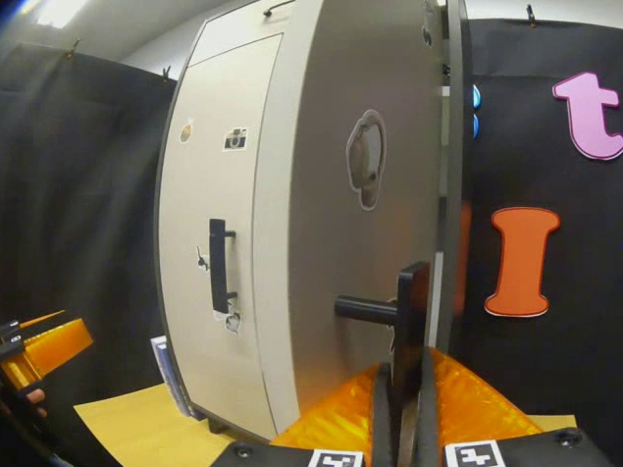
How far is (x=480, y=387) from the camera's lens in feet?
0.30

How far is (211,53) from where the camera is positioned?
0.42 m

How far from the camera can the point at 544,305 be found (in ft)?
1.59

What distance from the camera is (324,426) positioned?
0.08m

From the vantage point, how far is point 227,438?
0.47 meters

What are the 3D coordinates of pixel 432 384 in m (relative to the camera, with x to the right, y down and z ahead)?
(0.040, 0.064, 0.097)

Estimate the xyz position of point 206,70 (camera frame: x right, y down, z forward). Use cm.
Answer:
(-18.8, -28.6, 42.4)

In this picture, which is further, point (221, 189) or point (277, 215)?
point (221, 189)

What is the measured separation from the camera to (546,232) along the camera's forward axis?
47.9cm

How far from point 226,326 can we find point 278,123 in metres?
0.35

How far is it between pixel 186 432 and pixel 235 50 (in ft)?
2.47

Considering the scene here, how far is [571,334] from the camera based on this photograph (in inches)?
17.71

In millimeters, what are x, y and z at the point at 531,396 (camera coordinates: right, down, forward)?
(459, 434, 489)

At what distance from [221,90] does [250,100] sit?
2.97 inches

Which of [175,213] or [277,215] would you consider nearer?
[277,215]

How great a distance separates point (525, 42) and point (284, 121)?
0.74 meters

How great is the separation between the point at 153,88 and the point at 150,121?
0.16m

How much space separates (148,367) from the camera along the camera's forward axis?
0.91 metres

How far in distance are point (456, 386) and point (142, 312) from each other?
3.589 ft

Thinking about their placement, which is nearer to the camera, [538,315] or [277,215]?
[277,215]

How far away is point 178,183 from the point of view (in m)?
0.44
